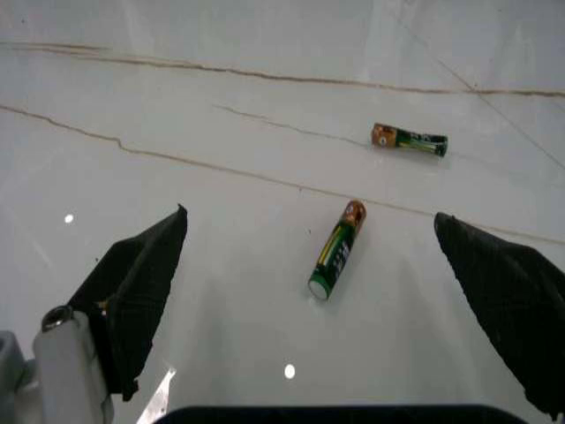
Which has the lower depth value, the surface at <471, 93> or the surface at <506, 178>? -> The surface at <506, 178>
Guess how far the surface at <205, 359> is from the lens. Answer in centimeters. -> 11.4 cm
Which is further off, the surface at <528, 201> or the surface at <505, 304>? -> The surface at <528, 201>
The surface at <430, 200> closer than the surface at <462, 299>? -> No
For the log: distance between the surface at <430, 200> and the surface at <471, 93>? Answer in centimeters. -> 10.5 cm
The surface at <506, 178> is how far from the surface at <462, 299>? Answer in centimeters. -> 7.6 cm
